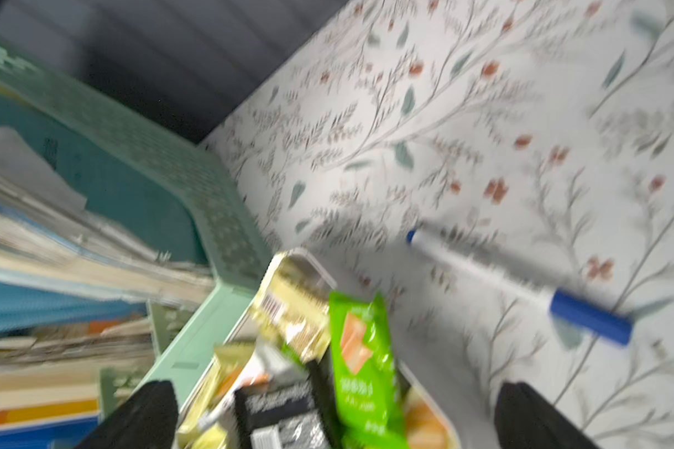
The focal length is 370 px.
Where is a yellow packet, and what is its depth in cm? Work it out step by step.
Position in the image: (291, 307)
Edges: (274, 343), (315, 280)
Apparent size = √((315 − 274)² + (343 − 280)²) = 75 px
Physical size ≈ 5.8 cm
Depth = focal length × physical size / apparent size = 370 × 5.8 / 75 = 28.6 cm
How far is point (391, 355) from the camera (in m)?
0.212
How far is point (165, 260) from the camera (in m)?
0.271
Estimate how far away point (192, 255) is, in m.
0.299
